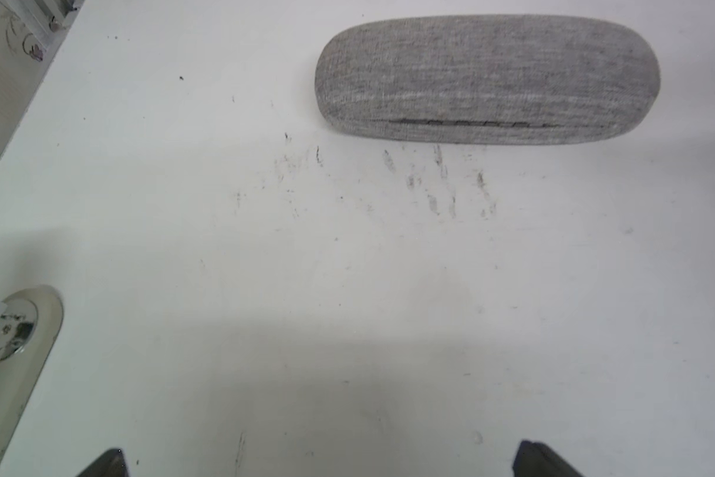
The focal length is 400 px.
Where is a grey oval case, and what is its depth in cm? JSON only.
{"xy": [500, 80], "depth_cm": 17.8}
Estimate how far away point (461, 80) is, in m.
0.18
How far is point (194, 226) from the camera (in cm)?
20.9
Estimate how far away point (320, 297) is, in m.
0.18
